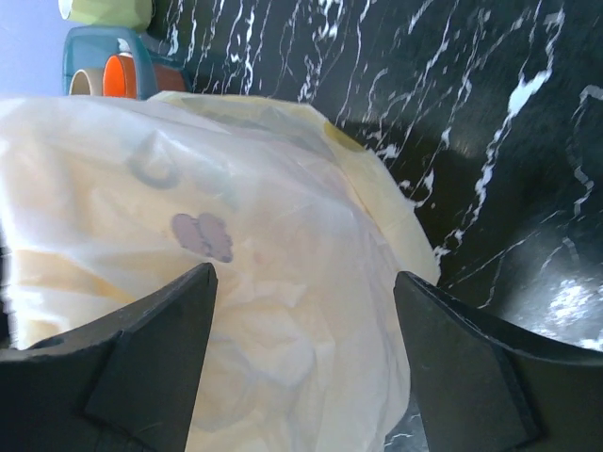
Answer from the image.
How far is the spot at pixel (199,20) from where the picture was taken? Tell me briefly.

Approximately 479 millimeters.

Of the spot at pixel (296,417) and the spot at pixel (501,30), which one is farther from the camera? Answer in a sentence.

The spot at pixel (501,30) is farther.

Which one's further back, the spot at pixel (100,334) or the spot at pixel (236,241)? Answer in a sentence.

I'd go with the spot at pixel (236,241).

